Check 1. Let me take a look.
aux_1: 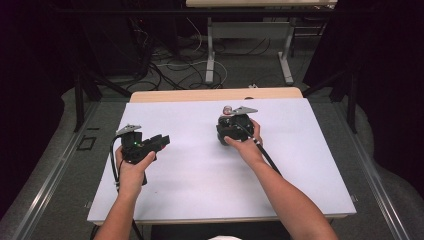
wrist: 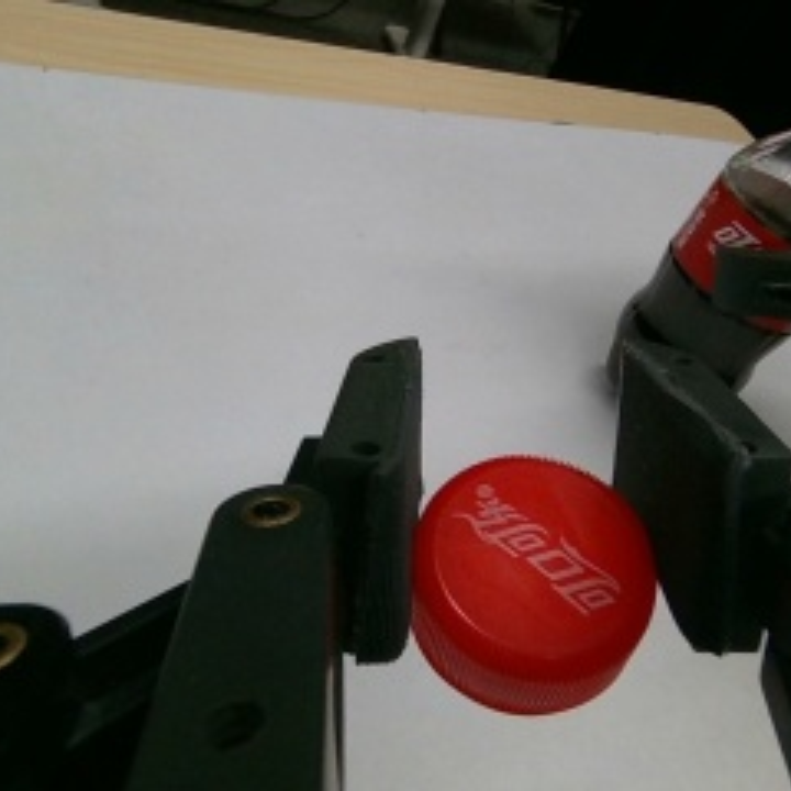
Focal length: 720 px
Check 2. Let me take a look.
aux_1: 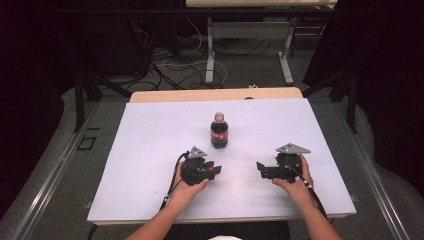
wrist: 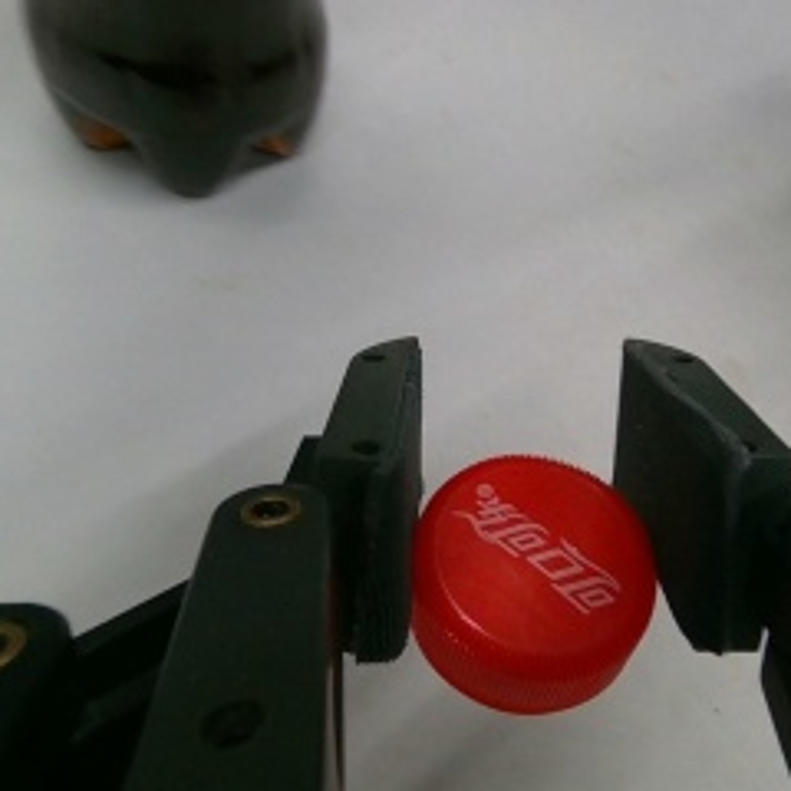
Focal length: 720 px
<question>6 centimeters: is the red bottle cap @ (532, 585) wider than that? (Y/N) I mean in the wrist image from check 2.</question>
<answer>N</answer>
